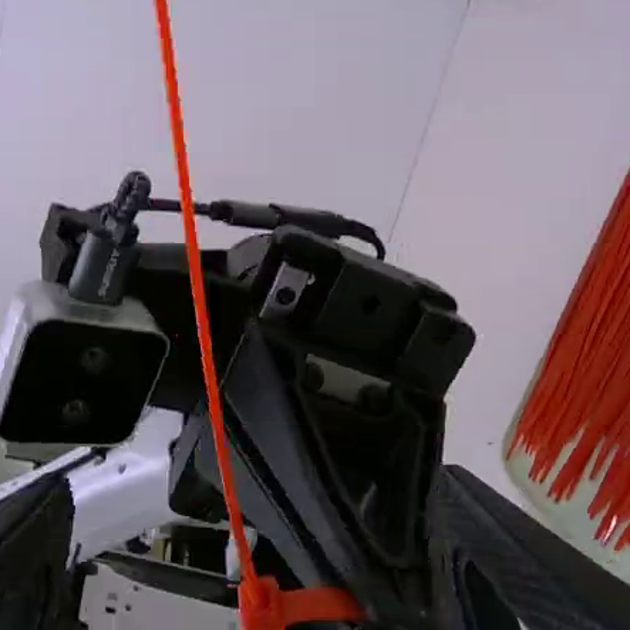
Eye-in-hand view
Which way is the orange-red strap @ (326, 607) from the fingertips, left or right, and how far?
Roughly 0.016 meters right for the orange-red strap @ (326, 607).

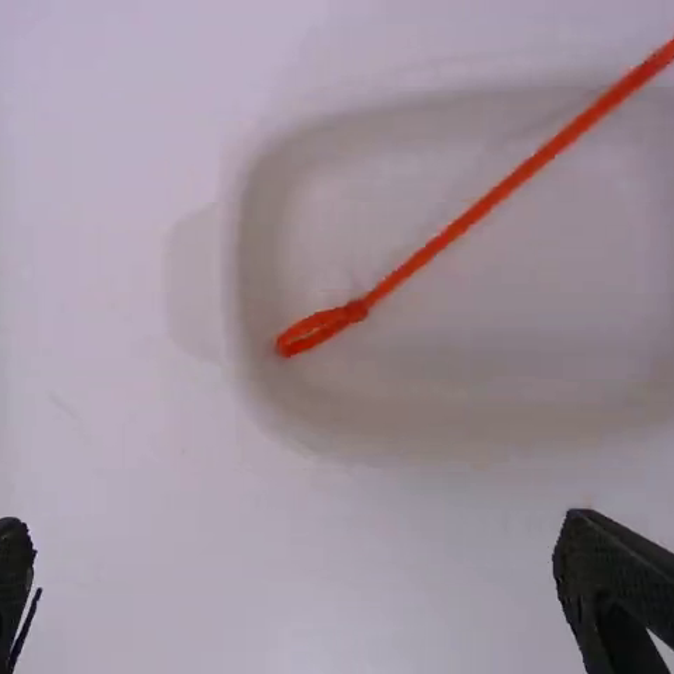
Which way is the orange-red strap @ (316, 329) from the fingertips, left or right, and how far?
Roughly 0.010 meters right for the orange-red strap @ (316, 329).

